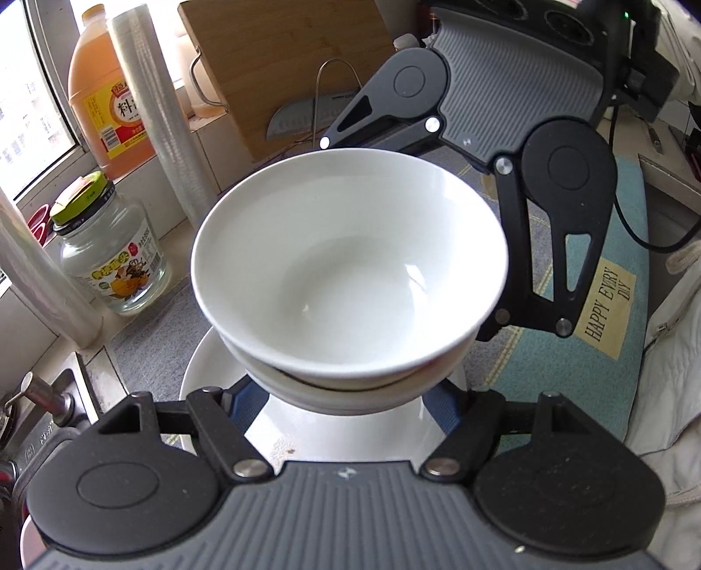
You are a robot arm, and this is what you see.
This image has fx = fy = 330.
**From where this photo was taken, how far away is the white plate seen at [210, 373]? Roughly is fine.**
21 centimetres or so.

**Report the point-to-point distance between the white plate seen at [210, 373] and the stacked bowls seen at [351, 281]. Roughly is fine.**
Just about 13 centimetres.

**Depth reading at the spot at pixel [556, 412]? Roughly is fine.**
The depth is 8 centimetres.

